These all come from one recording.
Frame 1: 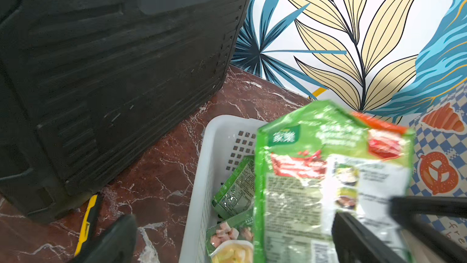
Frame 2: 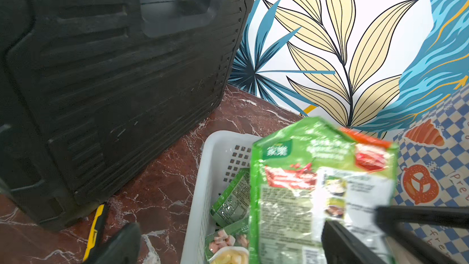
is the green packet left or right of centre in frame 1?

right

